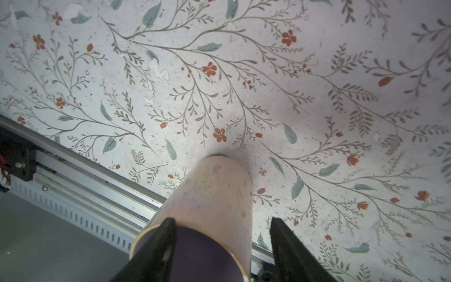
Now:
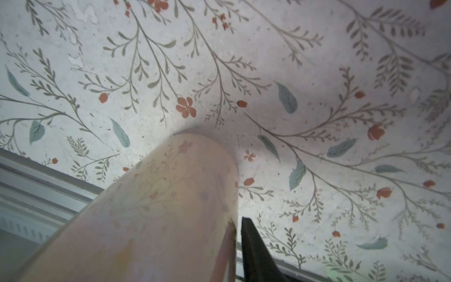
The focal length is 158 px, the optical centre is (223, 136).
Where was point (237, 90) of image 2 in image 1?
[256, 126]
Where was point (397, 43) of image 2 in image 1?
[361, 104]
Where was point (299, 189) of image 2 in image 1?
[298, 199]
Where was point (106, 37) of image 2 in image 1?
[172, 88]
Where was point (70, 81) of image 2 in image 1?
[142, 113]
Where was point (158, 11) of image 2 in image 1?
[208, 76]
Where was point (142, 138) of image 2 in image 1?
[186, 154]
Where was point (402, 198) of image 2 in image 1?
[376, 210]
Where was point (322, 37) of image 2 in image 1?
[312, 98]
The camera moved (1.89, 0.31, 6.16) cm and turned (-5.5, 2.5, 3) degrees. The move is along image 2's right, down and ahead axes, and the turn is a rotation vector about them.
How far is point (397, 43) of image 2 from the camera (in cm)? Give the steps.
In image 1: (361, 104)
Lens distortion: small, but non-square pixels can throw off triangulation
Depth by eye ≈ 10.4 cm
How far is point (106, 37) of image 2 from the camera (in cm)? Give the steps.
In image 1: (172, 88)
Lens distortion: small, but non-square pixels can throw off triangulation
Depth by eye ≈ 12.6 cm
